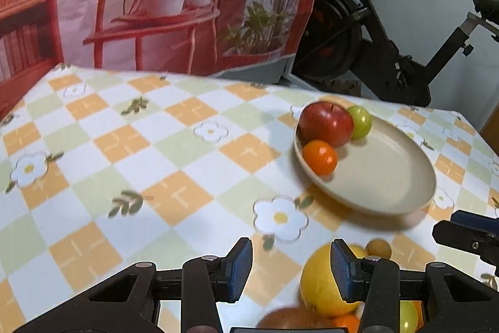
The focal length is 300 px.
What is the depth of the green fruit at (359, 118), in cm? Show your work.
True size ≈ 4.7 cm
Edges: (357, 105), (363, 138)
Size in pixels = √((363 - 357)² + (138 - 105)²) = 34 px
Depth = focal length · true size / size in pixels = 300 · 4.7 / 34 = 41.5 cm
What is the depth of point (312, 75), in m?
1.452
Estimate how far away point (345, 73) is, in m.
1.373
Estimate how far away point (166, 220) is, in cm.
26.0
